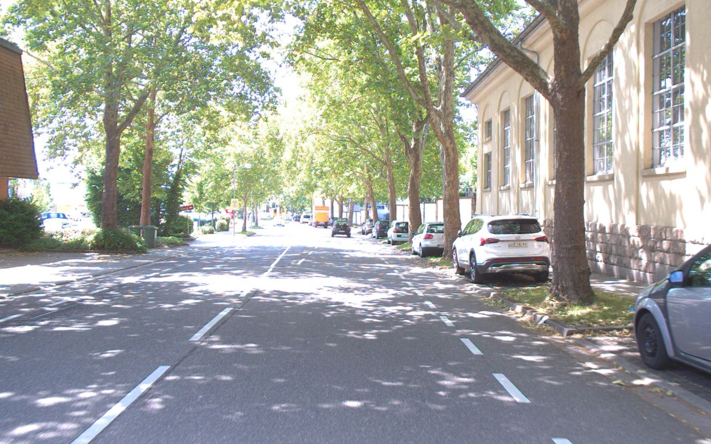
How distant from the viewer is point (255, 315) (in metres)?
10.1

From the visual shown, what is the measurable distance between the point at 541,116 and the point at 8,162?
821 inches

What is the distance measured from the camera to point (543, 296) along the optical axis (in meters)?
11.9

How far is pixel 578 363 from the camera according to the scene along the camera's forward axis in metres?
7.12

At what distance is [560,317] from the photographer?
31.5 feet

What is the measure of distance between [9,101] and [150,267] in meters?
11.6

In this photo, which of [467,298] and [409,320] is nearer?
[409,320]

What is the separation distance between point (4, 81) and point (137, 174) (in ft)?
36.4

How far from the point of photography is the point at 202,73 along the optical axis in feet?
74.2

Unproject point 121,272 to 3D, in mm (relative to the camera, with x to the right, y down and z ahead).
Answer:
(-6886, 1407, 19033)

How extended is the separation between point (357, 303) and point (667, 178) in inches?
295

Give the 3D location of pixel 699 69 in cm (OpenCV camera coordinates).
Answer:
(677, -286, 1253)

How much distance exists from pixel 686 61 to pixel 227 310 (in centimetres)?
1029

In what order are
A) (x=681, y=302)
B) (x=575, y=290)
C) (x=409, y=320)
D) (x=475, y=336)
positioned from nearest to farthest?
(x=681, y=302) < (x=475, y=336) < (x=409, y=320) < (x=575, y=290)

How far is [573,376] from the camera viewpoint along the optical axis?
6.44 m

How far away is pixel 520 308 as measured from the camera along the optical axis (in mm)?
11216

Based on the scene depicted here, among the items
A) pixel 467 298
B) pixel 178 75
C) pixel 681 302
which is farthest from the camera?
pixel 178 75

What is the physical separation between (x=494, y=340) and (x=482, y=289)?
20.4 ft

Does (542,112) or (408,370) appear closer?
(408,370)

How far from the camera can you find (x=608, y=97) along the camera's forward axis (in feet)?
57.6

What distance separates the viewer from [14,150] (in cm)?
2659

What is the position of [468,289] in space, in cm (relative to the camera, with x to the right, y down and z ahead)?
(262, 149, 1483)

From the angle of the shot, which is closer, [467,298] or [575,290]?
[575,290]
